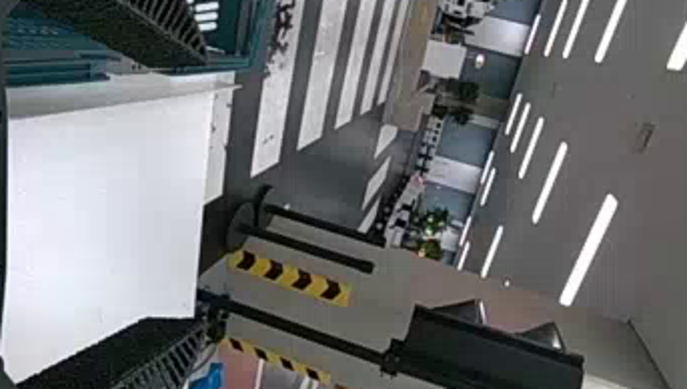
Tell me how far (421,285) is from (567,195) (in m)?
3.261

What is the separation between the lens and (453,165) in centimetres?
1623.3

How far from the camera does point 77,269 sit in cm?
51.0

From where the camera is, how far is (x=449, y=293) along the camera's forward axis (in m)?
2.903

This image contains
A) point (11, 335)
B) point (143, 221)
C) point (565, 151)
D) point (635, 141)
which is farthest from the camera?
point (565, 151)

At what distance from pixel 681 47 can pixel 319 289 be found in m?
3.469

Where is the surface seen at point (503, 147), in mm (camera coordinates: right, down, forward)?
(4577, -1345, 12098)

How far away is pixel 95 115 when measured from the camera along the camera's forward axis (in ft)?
1.541

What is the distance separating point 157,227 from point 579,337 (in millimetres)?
2825

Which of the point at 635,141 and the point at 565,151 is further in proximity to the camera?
the point at 565,151

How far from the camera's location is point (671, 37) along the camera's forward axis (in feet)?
11.885

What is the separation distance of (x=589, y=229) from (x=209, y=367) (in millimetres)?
3656

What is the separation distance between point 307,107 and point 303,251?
1.240 m

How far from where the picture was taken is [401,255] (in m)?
3.259

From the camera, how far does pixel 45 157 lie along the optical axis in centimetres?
42.9

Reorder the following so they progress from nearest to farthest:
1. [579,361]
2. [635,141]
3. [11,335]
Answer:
1. [11,335]
2. [579,361]
3. [635,141]

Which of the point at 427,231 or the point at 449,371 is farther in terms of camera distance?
the point at 427,231

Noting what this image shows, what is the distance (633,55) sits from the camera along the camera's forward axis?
4.410 m

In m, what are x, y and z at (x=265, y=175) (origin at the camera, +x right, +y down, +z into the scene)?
(-0.523, -0.130, 2.991)

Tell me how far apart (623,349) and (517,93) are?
11.465 m

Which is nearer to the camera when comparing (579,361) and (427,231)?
(579,361)

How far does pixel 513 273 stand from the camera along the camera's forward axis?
21.767ft

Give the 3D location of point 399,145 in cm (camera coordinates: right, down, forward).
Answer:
(130.8, -113.3, 995.7)
